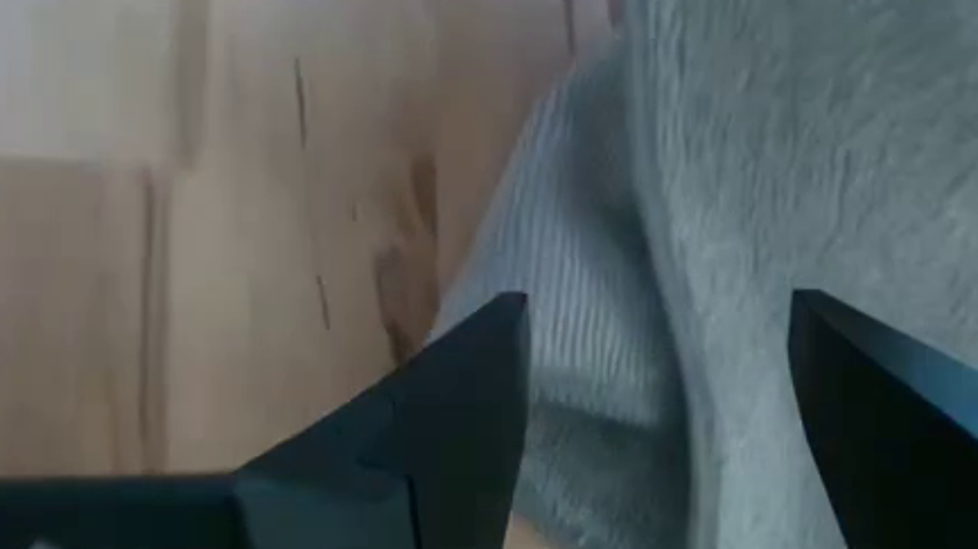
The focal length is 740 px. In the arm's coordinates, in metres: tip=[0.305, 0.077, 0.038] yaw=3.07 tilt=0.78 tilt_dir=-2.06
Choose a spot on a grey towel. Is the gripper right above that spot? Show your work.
Grey towel: pixel (834, 129)
Where the gripper would land: (581, 351)
Error right in the picture ≈ 0.043 m
Error up in the picture ≈ 0.042 m
Picture right, in the arm's axes = (cos(yaw), sin(yaw)) = (cos(3.07), sin(3.07)) = (-0.997, 0.072)
Picture up, in the arm's axes = (-sin(yaw), cos(yaw)) = (-0.072, -0.997)
Move = error right × picture right + error up × picture up = 0.043 × (-0.997, 0.072) + 0.042 × (-0.072, -0.997) = (-0.046, -0.039) m
Target = tip + move = (0.305, 0.077) + (-0.046, -0.039) = (0.259, 0.038) m
Length of the move = √((-0.046)² + (-0.039)²) = 0.060 m
Lined up (within 0.02 m)? 0.060 ≥ 0.02, so no
